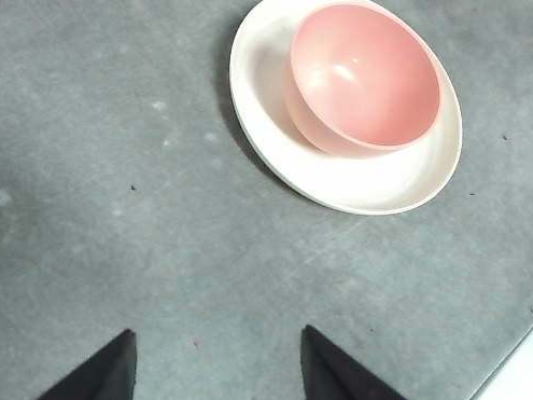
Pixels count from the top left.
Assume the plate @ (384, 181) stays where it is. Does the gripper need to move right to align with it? yep
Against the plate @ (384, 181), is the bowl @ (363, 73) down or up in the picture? up
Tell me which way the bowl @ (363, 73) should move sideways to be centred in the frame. left
